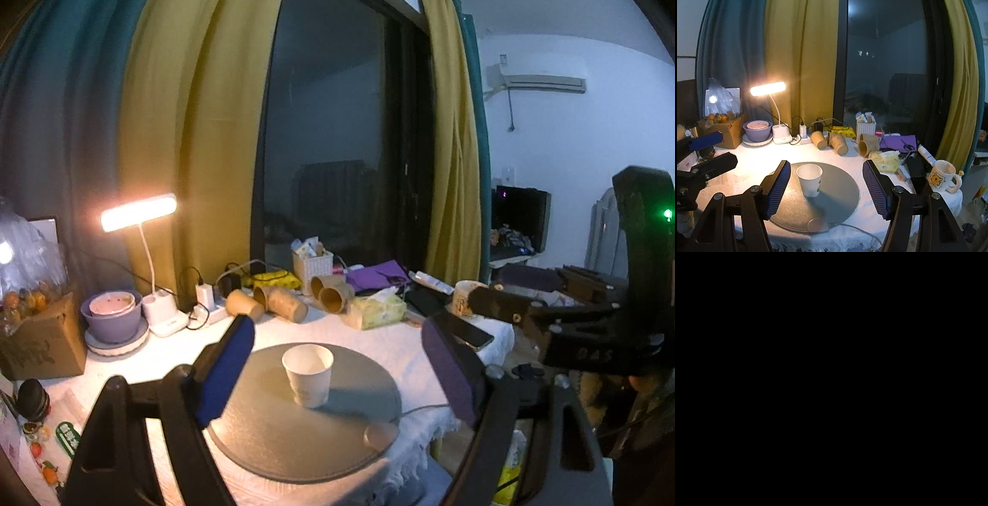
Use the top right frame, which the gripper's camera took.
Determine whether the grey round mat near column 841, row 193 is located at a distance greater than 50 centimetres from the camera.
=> nope
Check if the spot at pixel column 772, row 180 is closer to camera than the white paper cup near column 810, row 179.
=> yep
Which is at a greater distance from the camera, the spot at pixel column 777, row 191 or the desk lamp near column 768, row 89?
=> the desk lamp near column 768, row 89
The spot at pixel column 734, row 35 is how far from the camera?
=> 48.5 centimetres
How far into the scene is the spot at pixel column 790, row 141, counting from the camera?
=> 70.6 centimetres
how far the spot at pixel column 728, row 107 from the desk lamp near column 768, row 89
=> 29.3 centimetres
